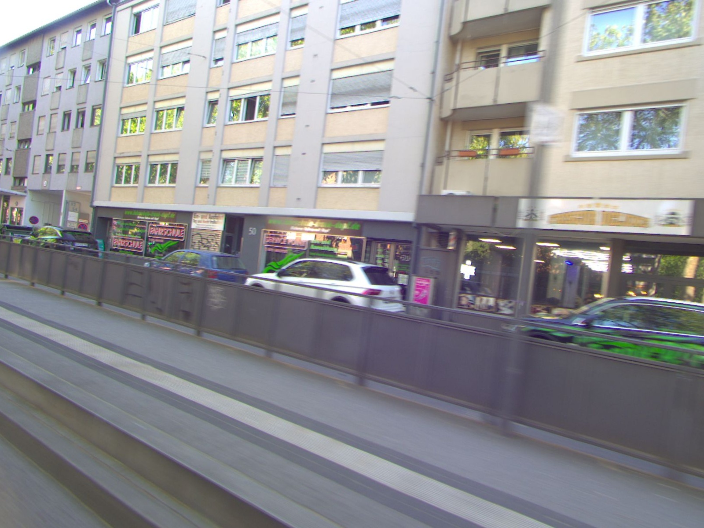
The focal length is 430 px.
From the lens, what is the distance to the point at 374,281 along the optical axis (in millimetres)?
10050

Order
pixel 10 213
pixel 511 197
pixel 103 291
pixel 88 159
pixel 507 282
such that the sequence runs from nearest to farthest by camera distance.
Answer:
pixel 103 291 → pixel 511 197 → pixel 507 282 → pixel 88 159 → pixel 10 213

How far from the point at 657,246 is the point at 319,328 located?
9.83 meters

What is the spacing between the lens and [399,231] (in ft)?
49.0

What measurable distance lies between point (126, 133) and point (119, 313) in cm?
2465

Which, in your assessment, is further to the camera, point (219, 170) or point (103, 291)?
point (219, 170)

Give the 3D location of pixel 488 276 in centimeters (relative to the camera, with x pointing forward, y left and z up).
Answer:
(1856, -594, -55)

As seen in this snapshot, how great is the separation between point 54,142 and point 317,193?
2445cm

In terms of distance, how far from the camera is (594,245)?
11.9 m

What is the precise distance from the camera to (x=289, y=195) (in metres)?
17.9

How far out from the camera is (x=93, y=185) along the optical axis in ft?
89.0

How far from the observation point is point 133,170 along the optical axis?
2531 centimetres

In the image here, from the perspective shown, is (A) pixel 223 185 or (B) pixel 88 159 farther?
(B) pixel 88 159

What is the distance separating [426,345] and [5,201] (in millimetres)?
43282

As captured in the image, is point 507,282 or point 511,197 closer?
point 511,197

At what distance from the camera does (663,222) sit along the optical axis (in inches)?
349

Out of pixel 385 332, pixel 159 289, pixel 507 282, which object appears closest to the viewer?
pixel 385 332

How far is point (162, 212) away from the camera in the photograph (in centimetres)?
2345

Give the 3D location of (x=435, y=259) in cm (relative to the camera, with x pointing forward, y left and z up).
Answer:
(1411, -277, 13)

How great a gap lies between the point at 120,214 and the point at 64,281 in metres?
18.8

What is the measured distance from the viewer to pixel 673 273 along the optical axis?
11.9 meters

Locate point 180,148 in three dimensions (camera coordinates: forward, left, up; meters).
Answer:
(22.60, 8.56, 5.56)

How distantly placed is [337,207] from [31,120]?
97.3 feet
